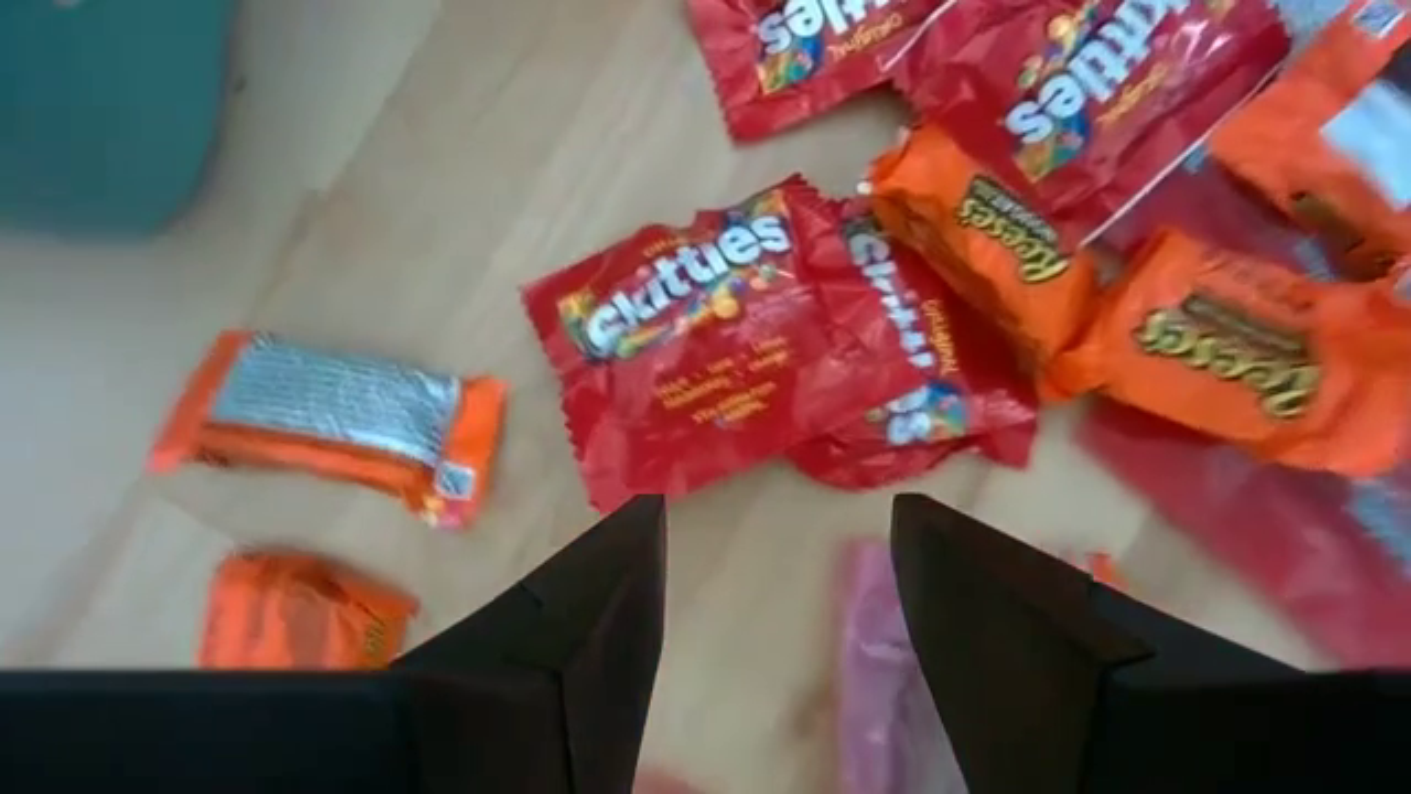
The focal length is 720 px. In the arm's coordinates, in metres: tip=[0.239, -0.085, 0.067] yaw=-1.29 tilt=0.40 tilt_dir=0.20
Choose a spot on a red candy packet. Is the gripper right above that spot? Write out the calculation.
Red candy packet: at (717, 329)
Going straight down, the gripper lands at: (741, 491)
Offset right in the picture ≈ -0.007 m
Offset up in the picture ≈ 0.040 m
Picture right, in the arm's axes = (cos(yaw), sin(yaw)) = (cos(-1.29), sin(-1.29)) = (0.277, -0.961)
Picture up, in the arm's axes = (-sin(yaw), cos(yaw)) = (0.961, 0.277)
Move = offset right × picture right + offset up × picture up = -0.007 × (0.277, -0.961) + 0.040 × (0.961, 0.277) = (0.037, 0.018) m
Target = tip + move = (0.239, -0.085) + (0.037, 0.018) = (0.276, -0.067) m
Length of the move = √(0.037² + 0.018²) = 0.041 m
Lined up (within 0.02 m)? 0.041 ≥ 0.02, so no
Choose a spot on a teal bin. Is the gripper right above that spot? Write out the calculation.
Teal bin: at (111, 62)
Going straight down, the gripper lands at: (741, 491)
Offset right in the picture ≈ -0.135 m
Offset up in the picture ≈ 0.094 m
Picture right, in the arm's axes = (cos(yaw), sin(yaw)) = (cos(-1.29), sin(-1.29)) = (0.277, -0.961)
Picture up, in the arm's axes = (-sin(yaw), cos(yaw)) = (0.961, 0.277)
Move = offset right × picture right + offset up × picture up = -0.135 × (0.277, -0.961) + 0.094 × (0.961, 0.277) = (0.053, 0.156) m
Target = tip + move = (0.239, -0.085) + (0.053, 0.156) = (0.292, 0.071) m
Length of the move = √(0.053² + 0.156²) = 0.165 m
Lined up (within 0.02 m)? 0.165 ≥ 0.02, so no
